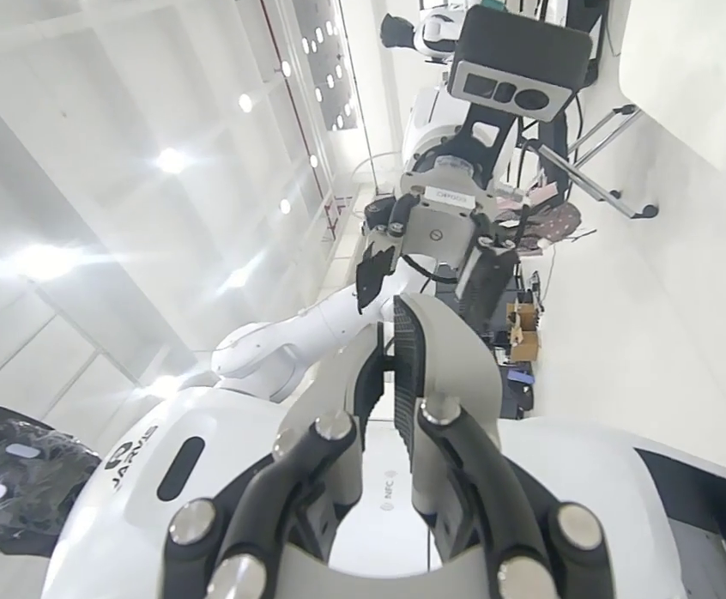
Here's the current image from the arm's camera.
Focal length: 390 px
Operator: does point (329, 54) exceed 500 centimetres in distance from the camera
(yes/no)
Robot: Yes.
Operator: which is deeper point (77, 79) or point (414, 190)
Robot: Point (77, 79).
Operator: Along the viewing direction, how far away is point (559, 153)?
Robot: About 183 centimetres.
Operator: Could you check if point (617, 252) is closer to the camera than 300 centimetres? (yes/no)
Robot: Yes.
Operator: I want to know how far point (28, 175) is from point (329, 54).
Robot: About 473 centimetres.
